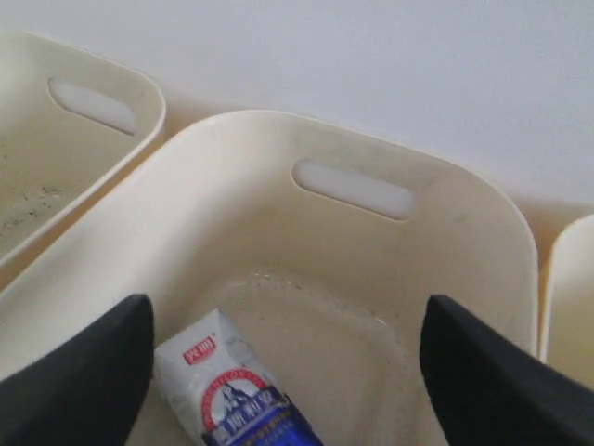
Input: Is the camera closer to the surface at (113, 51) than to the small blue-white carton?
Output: no
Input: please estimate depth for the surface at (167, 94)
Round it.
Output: 29 cm
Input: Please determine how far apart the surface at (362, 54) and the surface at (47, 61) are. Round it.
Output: 20 cm
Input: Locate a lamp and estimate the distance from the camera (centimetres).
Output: The camera can't see the lamp from here.
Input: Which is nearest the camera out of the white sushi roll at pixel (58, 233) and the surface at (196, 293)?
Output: I can't see the white sushi roll here.
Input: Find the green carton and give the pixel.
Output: No green carton in view, so I can't say.
